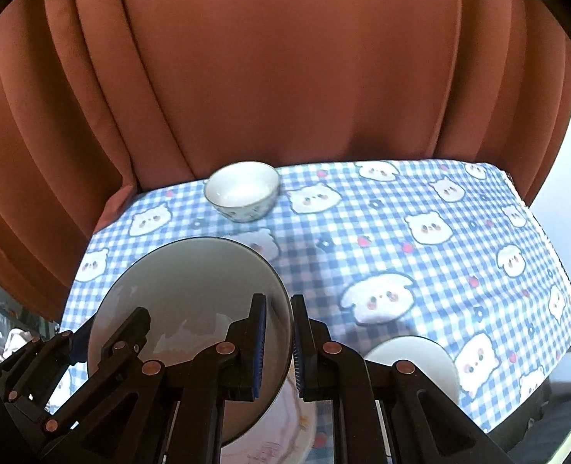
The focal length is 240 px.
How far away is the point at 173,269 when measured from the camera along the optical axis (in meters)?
0.141

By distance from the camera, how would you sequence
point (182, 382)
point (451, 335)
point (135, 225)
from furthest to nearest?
point (135, 225) → point (451, 335) → point (182, 382)

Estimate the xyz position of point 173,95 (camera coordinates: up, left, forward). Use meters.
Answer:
(0.253, 0.200, 0.348)

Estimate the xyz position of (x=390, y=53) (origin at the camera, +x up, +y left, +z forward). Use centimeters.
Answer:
(34.3, -20.5, 32.9)

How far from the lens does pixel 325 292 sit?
1.067 ft

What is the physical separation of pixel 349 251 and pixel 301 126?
0.270 m

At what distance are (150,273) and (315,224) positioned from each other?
31.3 cm

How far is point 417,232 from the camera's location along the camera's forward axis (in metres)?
0.391

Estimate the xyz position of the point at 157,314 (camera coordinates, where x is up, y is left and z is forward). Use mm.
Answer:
(-54, 85, 135)

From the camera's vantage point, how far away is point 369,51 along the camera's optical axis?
1.083 ft

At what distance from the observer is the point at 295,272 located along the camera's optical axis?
35.0 cm

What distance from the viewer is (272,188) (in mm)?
399

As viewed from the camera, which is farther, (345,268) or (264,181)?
(264,181)

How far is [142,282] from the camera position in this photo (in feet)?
0.435

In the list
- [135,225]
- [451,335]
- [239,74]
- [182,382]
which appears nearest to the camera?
[182,382]

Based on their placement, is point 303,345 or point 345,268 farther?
point 345,268

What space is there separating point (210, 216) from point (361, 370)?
0.416 metres

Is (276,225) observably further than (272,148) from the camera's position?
No

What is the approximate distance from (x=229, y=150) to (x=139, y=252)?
0.910 ft

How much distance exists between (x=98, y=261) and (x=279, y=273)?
0.373 m

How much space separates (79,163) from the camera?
1.278ft

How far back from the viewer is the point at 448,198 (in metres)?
0.452

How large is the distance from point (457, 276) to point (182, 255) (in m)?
0.407
